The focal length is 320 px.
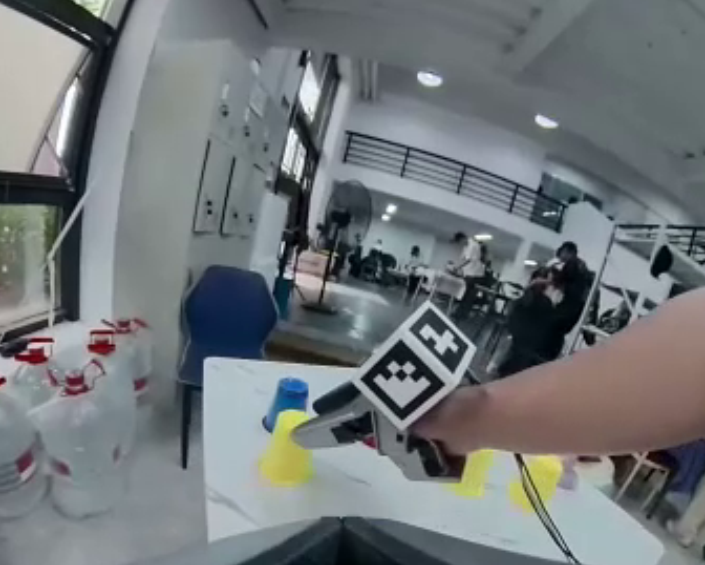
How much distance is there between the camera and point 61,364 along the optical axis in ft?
2.79

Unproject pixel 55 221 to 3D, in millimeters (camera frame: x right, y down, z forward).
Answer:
(-1484, -401, 1282)

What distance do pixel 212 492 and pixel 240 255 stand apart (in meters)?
1.87

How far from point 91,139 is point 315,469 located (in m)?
1.89

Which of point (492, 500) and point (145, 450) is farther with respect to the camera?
point (145, 450)

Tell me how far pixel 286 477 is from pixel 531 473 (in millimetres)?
378

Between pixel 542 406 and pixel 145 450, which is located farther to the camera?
pixel 145 450

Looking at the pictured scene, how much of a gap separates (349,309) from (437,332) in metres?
3.82

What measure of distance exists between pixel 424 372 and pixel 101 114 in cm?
196.4

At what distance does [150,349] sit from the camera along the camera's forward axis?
55.48 inches

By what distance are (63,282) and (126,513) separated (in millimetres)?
1277

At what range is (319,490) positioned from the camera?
0.34 metres

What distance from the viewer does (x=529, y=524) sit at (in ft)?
1.13

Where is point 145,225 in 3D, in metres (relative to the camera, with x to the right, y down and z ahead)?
(-0.970, -0.311, 1.378)

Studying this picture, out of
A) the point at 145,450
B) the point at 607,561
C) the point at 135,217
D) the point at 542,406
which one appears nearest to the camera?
the point at 542,406

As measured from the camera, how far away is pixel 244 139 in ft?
5.61

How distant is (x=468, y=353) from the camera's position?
261mm

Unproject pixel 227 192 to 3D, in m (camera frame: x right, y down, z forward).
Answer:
(-0.654, -0.502, 1.657)

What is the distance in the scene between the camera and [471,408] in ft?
0.79

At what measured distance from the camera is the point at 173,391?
1.44m

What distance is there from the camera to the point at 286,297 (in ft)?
10.60

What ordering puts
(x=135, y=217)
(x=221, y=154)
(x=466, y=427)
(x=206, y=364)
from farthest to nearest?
(x=221, y=154) → (x=135, y=217) → (x=206, y=364) → (x=466, y=427)
